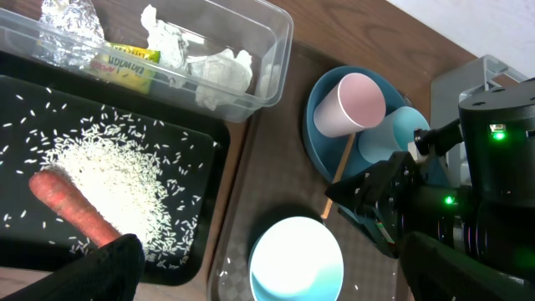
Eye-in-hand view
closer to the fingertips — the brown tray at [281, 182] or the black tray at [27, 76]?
The brown tray
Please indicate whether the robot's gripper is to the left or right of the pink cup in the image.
Left
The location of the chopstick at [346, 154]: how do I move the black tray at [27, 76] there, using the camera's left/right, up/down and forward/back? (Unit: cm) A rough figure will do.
Right 37 cm, down 9 cm, forward 9 cm
